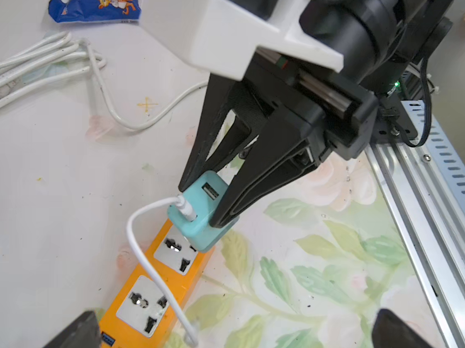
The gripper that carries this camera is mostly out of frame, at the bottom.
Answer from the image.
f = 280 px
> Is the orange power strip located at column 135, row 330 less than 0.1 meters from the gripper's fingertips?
No.
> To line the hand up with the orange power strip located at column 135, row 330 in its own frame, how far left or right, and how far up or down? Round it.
To line the gripper up with the orange power strip located at column 135, row 330 in its own frame, it should move 8 centimeters left and 12 centimeters down.
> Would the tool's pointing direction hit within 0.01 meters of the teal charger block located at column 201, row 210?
No.
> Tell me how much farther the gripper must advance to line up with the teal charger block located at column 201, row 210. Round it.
Looking down the gripper's axis, the fingertips are behind the teal charger block located at column 201, row 210 by 8 centimeters.
